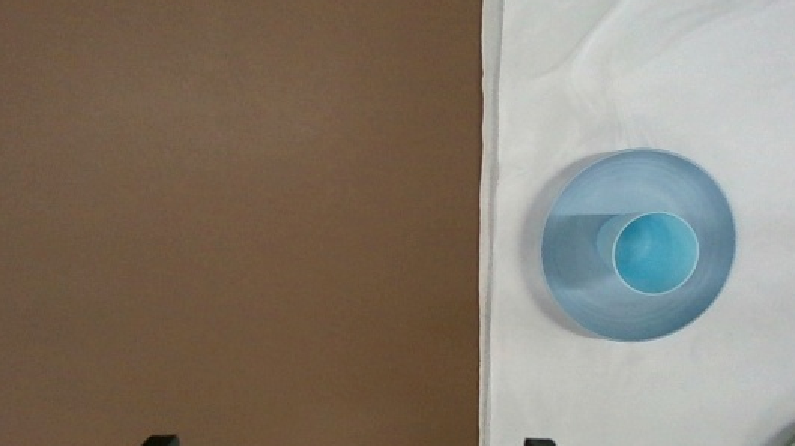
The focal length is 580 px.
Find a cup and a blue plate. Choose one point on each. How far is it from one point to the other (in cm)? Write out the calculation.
Cup: at (651, 250), depth ≈ 57.4 cm
Blue plate: at (639, 179), depth ≈ 59.3 cm
Difference in the image plane ≈ 7.2 cm
Depth difference = 59.3 - 57.4 = 1.9 cm
Total distance = sqrt(difference in the image plane^2 + depth difference^2) = sqrt(7.2^2 + 1.9^2) = 7.4 cm
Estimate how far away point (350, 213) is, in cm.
61.1
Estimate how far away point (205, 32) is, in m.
0.587
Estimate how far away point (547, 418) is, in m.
0.637
